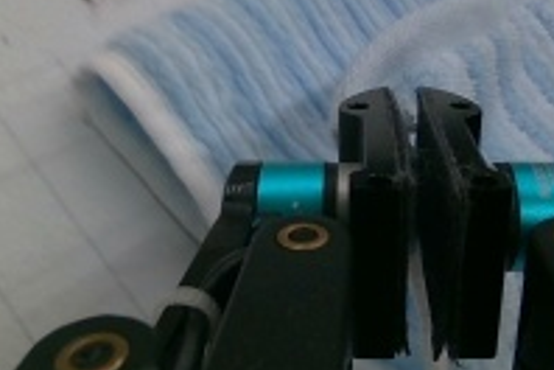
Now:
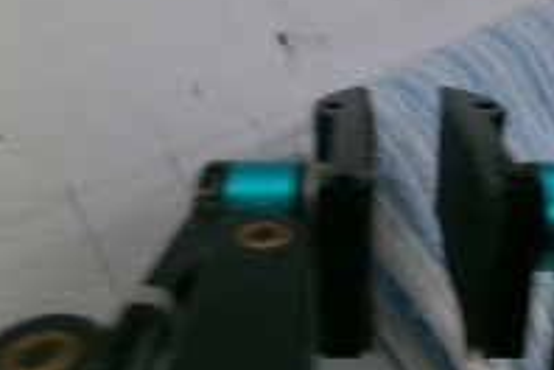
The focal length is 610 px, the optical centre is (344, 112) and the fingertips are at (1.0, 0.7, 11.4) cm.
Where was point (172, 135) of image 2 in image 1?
out of view
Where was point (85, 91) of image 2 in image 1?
out of view
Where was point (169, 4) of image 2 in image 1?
out of view
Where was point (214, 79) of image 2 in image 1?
[21, 31]
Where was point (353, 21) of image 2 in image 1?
out of view
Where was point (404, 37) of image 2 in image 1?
out of view
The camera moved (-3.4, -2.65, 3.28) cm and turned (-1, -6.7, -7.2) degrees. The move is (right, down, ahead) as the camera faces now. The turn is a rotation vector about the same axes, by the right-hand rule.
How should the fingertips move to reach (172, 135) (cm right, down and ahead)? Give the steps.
In image 1: out of view, so can't triangulate
Depth by eye ~ 12.4 cm
Right of the camera = (x - centre x) * depth / focal length = (172 - 344) * 12.4 / 610 = -3.5 cm
Down from the camera = (y - centre y) * depth / focal length = (135 - 112) * 12.4 / 610 = 0.5 cm
From the fingertips = (right, down, depth) - fingertips = (-3.5, 0.5, 12.4) - (1.0, 0.7, 11.4) = (-4.5, -0.2, 1.0) cm
Between the fingers? maybe
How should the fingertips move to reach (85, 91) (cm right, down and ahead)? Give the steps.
In image 1: out of view, so can't triangulate
Depth by eye ~ 12.3 cm
Right of the camera = (x - centre x) * depth / focal length = (85 - 344) * 12.3 / 610 = -5.2 cm
Down from the camera = (y - centre y) * depth / focal length = (91 - 112) * 12.3 / 610 = -0.4 cm
From the fingertips = (right, down, depth) - fingertips = (-5.2, -0.4, 12.3) - (1.0, 0.7, 11.4) = (-6.2, -1.1, 0.9) cm
Between the fingers? no
